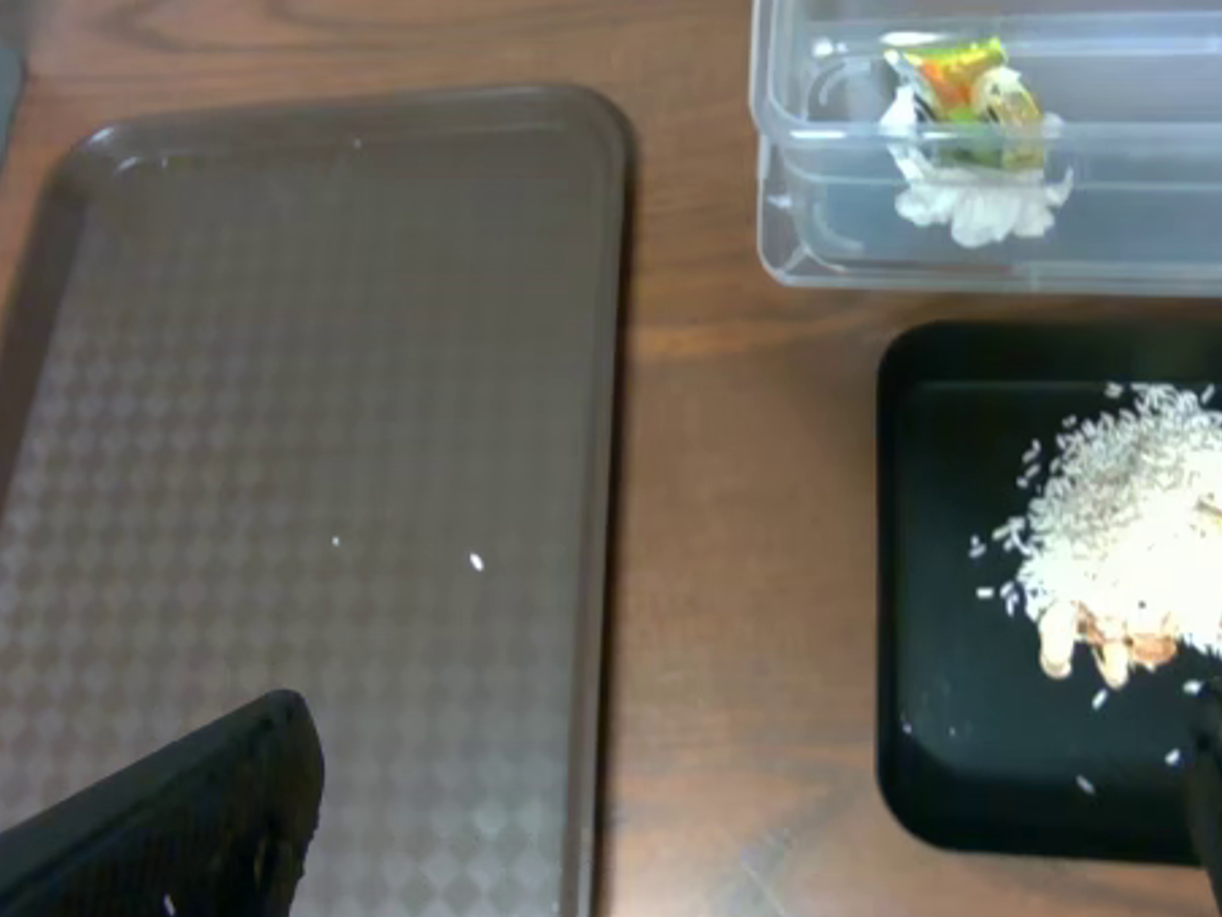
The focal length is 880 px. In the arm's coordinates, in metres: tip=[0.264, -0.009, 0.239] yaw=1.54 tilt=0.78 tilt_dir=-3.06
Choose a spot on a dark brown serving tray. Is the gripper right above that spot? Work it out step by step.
Dark brown serving tray: pixel (287, 504)
Where the gripper would land: (811, 762)
Gap right in the picture ≈ -0.224 m
Gap up in the picture ≈ 0.105 m
Picture right, in the arm's axes = (cos(yaw), sin(yaw)) = (cos(1.54), sin(1.54)) = (0.031, 1.000)
Picture up, in the arm's axes = (-sin(yaw), cos(yaw)) = (-1.000, 0.031)
Move = gap right * picture right + gap up * picture up = -0.224 * (0.031, 1.000) + 0.105 * (-1.000, 0.031) = (-0.112, -0.221) m
Goal = tip + move = (0.264, -0.009) + (-0.112, -0.221) = (0.152, -0.230) m
Length of the move = sqrt((-0.112)^2 + (-0.221)^2) = 0.248 m
Lined up (within 0.02 m)? 0.248 >= 0.02, so no
